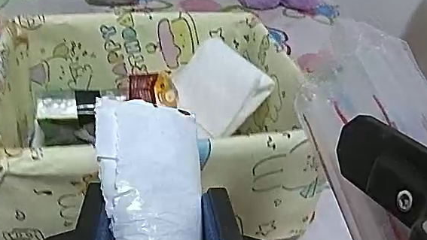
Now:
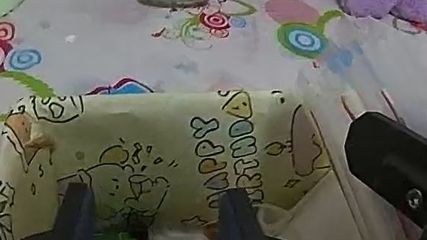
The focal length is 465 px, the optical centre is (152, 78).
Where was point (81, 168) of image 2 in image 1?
[43, 59]
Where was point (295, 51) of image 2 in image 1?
hidden
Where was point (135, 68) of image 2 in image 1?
hidden
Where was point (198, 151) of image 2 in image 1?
[106, 47]
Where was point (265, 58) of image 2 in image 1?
hidden
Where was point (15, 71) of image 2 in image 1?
hidden
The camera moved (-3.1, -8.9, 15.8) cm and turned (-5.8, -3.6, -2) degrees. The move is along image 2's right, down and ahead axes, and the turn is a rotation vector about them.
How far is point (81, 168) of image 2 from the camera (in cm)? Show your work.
In image 1: (43, 59)
Lens distortion: small
Corrected for the turn = (43, 59) rotated by (5.8, 3.6, 2) degrees = (74, 9)
Disparity in y = 9 − 168 = -159 px
Pixels from centre = 9 − 78 = -69 px
Depth = (focal length × move down − pixels from centre × move ahead) ÷ disparity = (465 × (-8.9) − (-69) × 15.8) ÷ (-159) = (-4138.5 − (-1090.2)) ÷ (-159) = -3048.3 ÷ (-159) = 19.2 cm
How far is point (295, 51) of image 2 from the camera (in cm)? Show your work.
In image 1: hidden, so can't triangulate
Depth ≈ 38.5 cm
